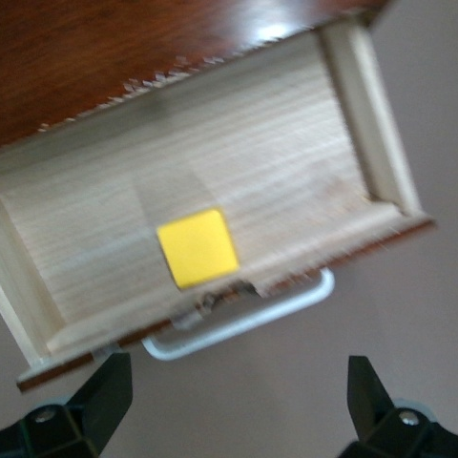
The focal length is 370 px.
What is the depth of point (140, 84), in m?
0.216
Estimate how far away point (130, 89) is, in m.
0.216
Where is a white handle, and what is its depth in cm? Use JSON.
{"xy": [166, 352], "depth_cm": 29.9}
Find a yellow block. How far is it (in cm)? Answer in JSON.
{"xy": [196, 240], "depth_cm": 28.4}
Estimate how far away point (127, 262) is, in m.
0.318
